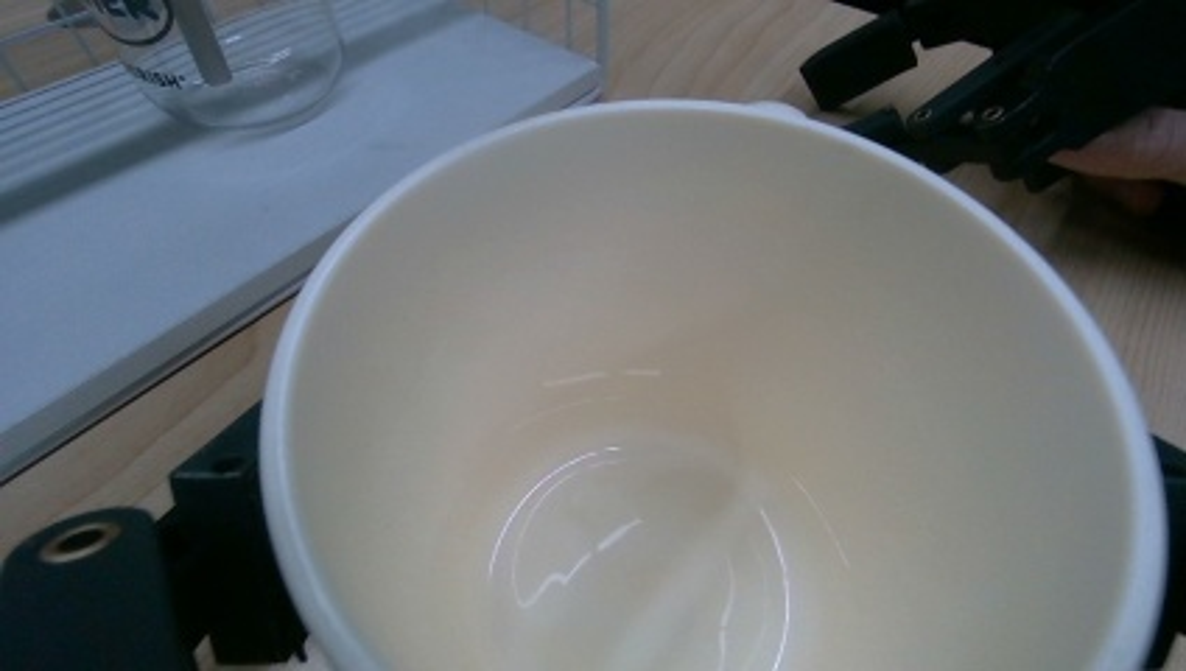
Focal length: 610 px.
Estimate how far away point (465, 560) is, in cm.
10.9
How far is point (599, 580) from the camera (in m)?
0.118
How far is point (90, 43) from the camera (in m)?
0.285
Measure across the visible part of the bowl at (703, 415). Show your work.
Real size ≈ 9.5 cm
Edges: (267, 385), (1128, 385)
Apparent size = 1128 - 267 = 861 px
